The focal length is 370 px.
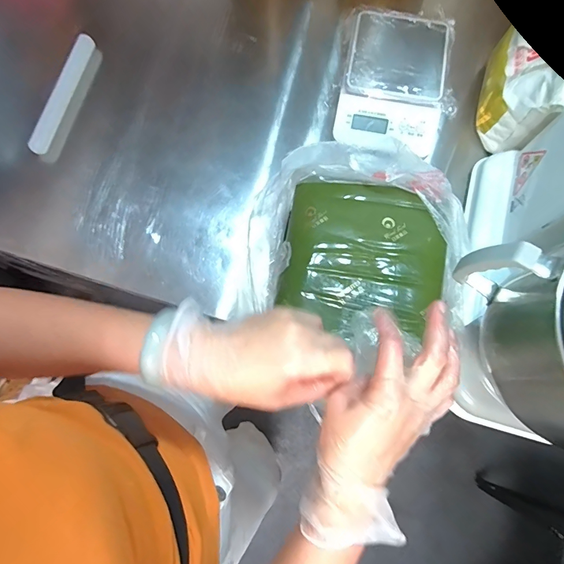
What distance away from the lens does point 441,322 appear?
0.278 metres

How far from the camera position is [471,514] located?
48.64 inches

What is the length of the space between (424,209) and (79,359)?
390 millimetres

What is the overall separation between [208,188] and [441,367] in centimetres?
45.4

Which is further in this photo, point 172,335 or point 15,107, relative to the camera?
point 15,107

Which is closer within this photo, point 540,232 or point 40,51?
point 540,232

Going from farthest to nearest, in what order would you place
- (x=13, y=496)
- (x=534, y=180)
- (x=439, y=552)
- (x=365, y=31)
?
(x=439, y=552)
(x=365, y=31)
(x=534, y=180)
(x=13, y=496)

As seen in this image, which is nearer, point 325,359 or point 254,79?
point 325,359

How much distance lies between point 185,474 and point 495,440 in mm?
1249

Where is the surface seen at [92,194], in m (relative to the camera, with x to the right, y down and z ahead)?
(-0.309, -0.143, 0.610)

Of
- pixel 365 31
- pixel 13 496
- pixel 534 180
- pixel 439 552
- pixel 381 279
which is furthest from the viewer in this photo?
pixel 439 552

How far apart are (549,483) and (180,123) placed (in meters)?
1.579

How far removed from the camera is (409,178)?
1.441 feet

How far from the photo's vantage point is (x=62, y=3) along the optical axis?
2.504ft

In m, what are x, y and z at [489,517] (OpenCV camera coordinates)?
(0.669, 0.761, 1.207)

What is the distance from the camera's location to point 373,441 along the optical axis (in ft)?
0.844

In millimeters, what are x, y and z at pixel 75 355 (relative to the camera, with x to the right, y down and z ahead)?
(-159, 56, 287)

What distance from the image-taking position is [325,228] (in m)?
0.437

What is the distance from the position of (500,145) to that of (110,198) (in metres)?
0.619

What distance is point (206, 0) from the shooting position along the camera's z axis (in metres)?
0.788

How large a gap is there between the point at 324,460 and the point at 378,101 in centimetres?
53.5

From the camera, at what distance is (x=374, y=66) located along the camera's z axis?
1.932 ft

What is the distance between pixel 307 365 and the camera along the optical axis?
0.257 meters
